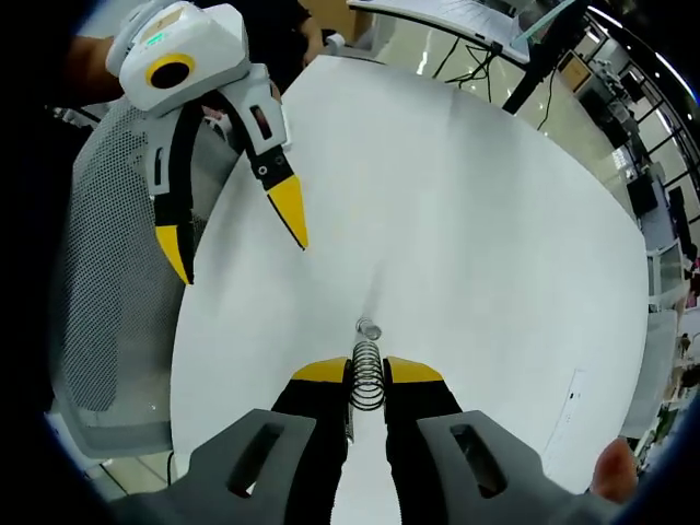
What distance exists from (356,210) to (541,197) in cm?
29.7

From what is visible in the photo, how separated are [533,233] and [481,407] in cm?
23.6

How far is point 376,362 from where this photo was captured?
119 millimetres

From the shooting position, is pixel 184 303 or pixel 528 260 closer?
pixel 184 303

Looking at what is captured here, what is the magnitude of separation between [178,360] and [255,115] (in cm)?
25.5

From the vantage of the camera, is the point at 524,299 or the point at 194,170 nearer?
the point at 194,170

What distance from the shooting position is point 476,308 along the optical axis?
0.23 m

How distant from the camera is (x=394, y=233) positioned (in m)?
0.24

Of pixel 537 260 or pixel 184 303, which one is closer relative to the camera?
pixel 184 303

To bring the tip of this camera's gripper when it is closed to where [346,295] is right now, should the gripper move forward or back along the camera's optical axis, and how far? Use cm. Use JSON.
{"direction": "forward", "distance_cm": 9.2}

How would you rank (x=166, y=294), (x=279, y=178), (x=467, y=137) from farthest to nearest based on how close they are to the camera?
(x=467, y=137) → (x=166, y=294) → (x=279, y=178)

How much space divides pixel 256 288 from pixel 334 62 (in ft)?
1.29

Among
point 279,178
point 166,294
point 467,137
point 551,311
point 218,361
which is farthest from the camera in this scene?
point 467,137

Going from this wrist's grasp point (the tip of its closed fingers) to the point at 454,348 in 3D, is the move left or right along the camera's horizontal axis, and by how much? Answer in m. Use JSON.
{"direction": "right", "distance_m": 0.095}

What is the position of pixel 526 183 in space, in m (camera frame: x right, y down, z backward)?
(0.257, -0.116, -0.275)

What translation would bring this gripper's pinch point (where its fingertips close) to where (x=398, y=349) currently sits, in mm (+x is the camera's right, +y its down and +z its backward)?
(34, 25, -84)

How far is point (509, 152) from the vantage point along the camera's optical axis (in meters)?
0.28

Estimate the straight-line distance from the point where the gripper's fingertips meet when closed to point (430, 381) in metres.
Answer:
0.05

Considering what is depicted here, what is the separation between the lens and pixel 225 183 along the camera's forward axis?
0.25 m

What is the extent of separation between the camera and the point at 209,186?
233mm

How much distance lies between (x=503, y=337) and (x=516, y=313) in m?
0.04

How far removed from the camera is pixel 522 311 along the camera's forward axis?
22.9cm

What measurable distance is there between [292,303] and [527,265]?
285 mm

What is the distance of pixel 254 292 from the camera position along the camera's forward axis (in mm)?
210

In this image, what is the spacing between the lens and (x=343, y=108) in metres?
0.27

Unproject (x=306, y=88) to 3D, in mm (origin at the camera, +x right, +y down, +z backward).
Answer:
(-80, -263, -280)

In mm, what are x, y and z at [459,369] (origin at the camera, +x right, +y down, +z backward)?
(106, 116, -209)
